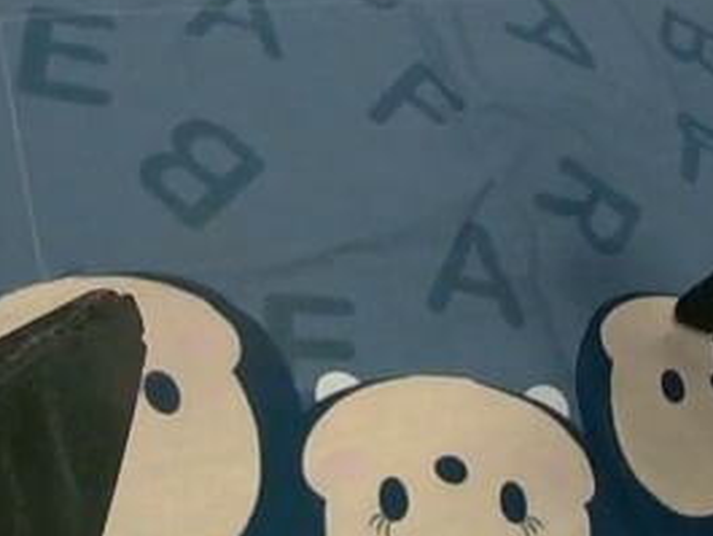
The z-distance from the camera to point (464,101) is 58.8 centimetres.
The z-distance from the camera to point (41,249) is 47.2 centimetres.
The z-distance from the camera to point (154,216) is 49.5 centimetres.
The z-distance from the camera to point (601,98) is 62.2 centimetres.
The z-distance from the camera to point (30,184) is 48.7 centimetres.
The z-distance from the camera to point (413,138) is 56.2 centimetres.
